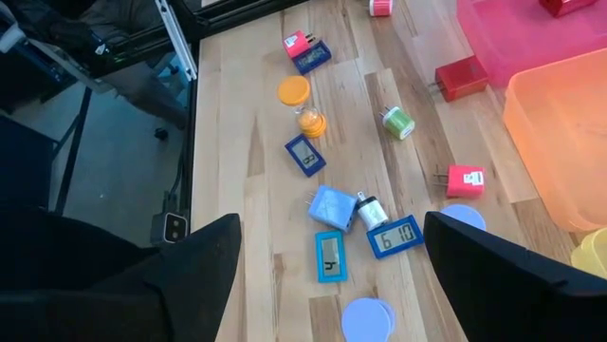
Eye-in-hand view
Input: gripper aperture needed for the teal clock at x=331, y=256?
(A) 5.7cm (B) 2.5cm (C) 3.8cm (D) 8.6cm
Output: (C) 3.8cm
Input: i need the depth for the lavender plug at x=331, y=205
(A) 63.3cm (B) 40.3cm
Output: (B) 40.3cm
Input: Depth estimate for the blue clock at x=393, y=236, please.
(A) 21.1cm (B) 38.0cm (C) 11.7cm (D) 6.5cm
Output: (B) 38.0cm
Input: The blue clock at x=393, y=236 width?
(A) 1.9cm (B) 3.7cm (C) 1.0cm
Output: (B) 3.7cm
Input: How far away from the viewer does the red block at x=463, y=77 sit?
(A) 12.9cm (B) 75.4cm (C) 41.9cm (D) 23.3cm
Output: (C) 41.9cm
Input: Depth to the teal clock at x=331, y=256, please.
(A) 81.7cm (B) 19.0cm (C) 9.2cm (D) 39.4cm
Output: (D) 39.4cm
